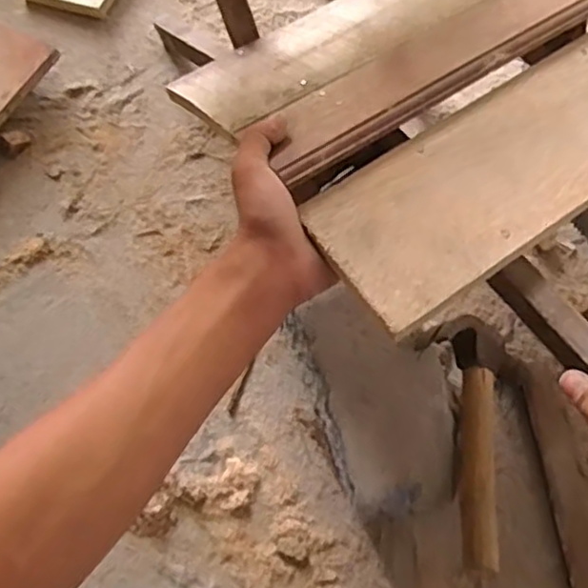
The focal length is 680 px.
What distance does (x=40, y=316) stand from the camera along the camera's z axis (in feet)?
2.290

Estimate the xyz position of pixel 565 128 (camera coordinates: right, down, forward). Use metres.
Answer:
(0.196, -0.120, 0.466)

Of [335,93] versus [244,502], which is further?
[244,502]

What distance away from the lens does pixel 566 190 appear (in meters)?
0.445

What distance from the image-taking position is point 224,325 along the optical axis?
0.411 meters

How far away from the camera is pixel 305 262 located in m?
0.436

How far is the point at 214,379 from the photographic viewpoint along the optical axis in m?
0.408

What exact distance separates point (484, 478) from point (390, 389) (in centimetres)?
10.4

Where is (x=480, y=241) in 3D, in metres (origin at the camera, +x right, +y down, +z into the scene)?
(0.122, -0.035, 0.431)

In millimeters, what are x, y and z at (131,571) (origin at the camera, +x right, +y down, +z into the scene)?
(-138, 235, 619)

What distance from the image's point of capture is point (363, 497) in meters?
0.561

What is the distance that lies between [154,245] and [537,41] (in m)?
0.428

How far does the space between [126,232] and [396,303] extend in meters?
0.402

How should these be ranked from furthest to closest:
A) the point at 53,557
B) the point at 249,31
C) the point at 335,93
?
the point at 249,31
the point at 335,93
the point at 53,557

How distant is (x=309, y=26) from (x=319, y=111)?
16.5 cm

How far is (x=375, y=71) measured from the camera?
20.26 inches

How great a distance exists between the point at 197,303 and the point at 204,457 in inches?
10.87

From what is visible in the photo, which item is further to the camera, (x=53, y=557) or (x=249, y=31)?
(x=249, y=31)

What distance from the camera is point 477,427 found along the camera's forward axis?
22.62 inches

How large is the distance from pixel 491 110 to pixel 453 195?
84 millimetres

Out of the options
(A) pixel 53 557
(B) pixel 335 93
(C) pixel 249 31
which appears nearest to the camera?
(A) pixel 53 557

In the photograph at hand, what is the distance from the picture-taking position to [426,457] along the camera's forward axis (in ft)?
1.881

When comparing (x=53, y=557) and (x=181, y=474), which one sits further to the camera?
(x=181, y=474)
